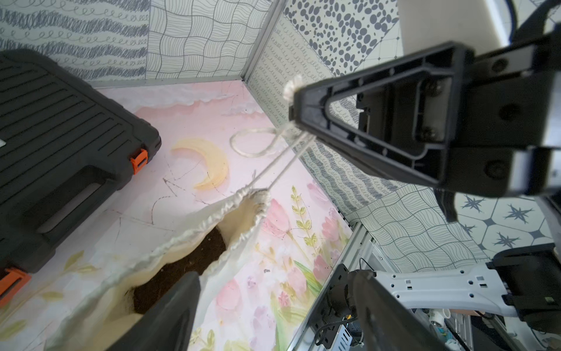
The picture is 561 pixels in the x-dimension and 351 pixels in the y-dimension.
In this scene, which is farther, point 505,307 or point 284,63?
point 284,63

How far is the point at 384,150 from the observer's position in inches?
3.94

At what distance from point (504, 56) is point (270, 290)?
495 millimetres

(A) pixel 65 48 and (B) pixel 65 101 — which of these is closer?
(B) pixel 65 101

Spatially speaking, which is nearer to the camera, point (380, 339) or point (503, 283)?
point (380, 339)

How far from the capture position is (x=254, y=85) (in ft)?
2.856

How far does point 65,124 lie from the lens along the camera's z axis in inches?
13.20

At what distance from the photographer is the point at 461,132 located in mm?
100

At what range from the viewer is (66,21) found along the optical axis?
0.378 m

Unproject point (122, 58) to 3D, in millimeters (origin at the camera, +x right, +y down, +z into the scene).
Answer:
(-389, -265, 494)

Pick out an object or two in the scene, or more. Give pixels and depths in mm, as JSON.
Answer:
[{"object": "black ribbed case", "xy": [60, 137], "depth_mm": 323}]

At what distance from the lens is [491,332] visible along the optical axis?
34.43 inches

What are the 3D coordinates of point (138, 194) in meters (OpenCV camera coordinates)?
(-0.288, 0.047, 0.410)

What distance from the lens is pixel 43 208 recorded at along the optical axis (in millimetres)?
292

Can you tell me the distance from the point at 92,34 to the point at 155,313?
58.9 centimetres

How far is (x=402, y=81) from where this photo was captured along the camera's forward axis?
0.346 ft

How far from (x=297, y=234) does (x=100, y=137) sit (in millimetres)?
497

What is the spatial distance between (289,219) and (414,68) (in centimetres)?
52.8
